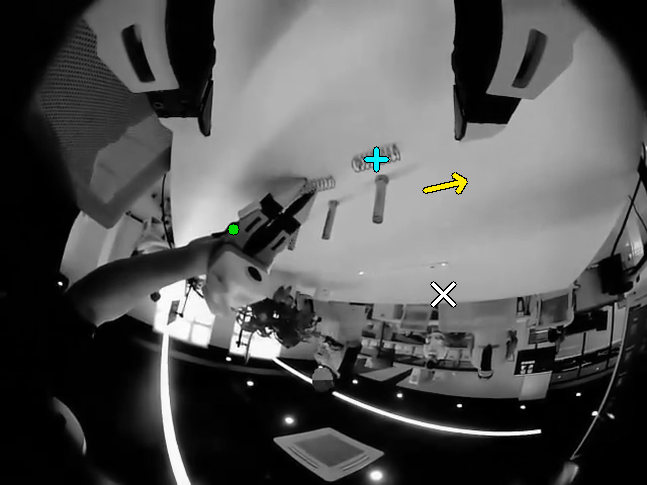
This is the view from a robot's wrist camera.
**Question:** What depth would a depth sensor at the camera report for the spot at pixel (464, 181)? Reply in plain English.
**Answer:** Maybe 20.4 centimetres.

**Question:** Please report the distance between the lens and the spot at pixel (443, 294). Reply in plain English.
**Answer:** About 76.5 centimetres from the camera.

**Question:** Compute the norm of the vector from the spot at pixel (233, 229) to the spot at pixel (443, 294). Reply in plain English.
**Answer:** It comes to 83.1 centimetres.

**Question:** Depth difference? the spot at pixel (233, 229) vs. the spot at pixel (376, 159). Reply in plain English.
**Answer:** by 4.7 centimetres

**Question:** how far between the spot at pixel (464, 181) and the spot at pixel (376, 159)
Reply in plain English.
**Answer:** Straight line: 10.9 centimetres.

